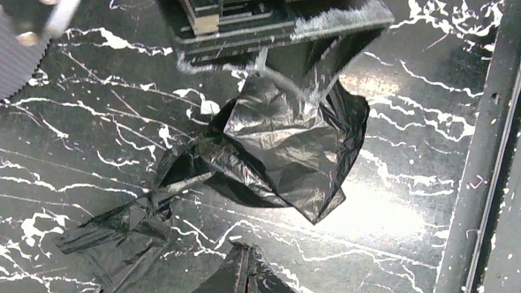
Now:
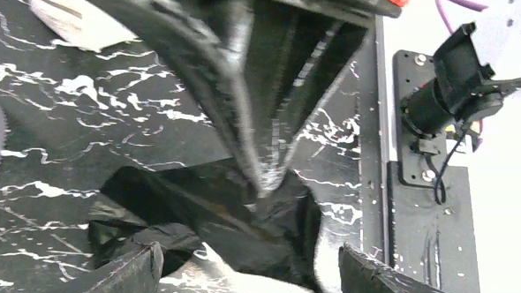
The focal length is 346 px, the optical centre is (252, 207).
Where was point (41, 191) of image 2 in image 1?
[105, 40]
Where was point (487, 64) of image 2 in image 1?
out of view
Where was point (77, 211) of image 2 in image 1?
[140, 69]
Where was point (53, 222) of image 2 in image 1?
[114, 77]
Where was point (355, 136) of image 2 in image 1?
[492, 28]
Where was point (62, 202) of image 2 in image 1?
[125, 56]
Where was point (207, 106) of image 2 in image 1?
moved
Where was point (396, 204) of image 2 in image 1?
out of view
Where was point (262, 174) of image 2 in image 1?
moved
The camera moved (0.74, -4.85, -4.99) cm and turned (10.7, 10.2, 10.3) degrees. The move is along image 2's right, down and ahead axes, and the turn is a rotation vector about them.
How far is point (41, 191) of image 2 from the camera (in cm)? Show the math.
Same point in image 1: (105, 40)
Lens distortion: small
Without the rotation = (105, 40) rotated by (-10.7, -10.2, -10.3) degrees = (15, 136)
Shift in y = 136 - 191 = -55 px
Pixels from centre = 136 - 207 = -71 px
Depth = (focal length * move down - pixels from centre * move ahead) / shift = (346 * (-4.85) - (-71) * (-4.99)) / (-55) = (-1678.1 - 354.29) / (-55) = -2032.39 / (-55) = 37.0 cm
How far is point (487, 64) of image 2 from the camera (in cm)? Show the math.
Same point in image 1: out of view, so can't triangulate
Estimated depth ≈ 32.2 cm
